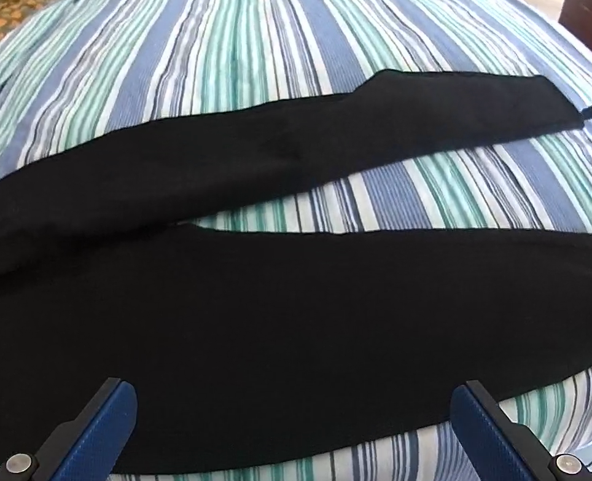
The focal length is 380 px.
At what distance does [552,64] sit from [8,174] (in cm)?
96.6

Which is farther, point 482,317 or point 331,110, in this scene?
point 331,110

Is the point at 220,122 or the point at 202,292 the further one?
the point at 220,122

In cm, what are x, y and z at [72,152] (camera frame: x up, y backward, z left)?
(12.3, -43.2, 29.6)

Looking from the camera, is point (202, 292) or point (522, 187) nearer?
point (202, 292)

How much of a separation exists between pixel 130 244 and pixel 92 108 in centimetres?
29.5

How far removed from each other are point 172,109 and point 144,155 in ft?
0.324

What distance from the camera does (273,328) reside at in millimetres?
283

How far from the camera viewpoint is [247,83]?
0.499 meters

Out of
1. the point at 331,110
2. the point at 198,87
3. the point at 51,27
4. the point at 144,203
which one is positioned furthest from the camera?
the point at 51,27

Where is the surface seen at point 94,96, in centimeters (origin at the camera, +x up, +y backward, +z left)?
(23.4, -50.8, 31.5)

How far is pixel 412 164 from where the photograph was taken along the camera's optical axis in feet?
1.315

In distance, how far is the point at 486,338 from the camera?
25.9 centimetres

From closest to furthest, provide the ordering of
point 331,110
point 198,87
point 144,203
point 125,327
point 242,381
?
point 242,381 < point 125,327 < point 144,203 < point 331,110 < point 198,87

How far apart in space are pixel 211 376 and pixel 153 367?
0.155ft

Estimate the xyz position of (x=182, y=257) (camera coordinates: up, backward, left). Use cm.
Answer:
(-1.4, -32.5, 10.1)

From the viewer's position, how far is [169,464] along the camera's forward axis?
0.214 m

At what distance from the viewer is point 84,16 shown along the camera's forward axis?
76.8cm

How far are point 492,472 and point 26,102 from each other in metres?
0.778

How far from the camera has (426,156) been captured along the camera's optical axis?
40.8 cm

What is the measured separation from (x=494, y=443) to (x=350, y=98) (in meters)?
0.451

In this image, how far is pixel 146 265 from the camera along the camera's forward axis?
322 mm

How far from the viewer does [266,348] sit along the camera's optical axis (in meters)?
0.272
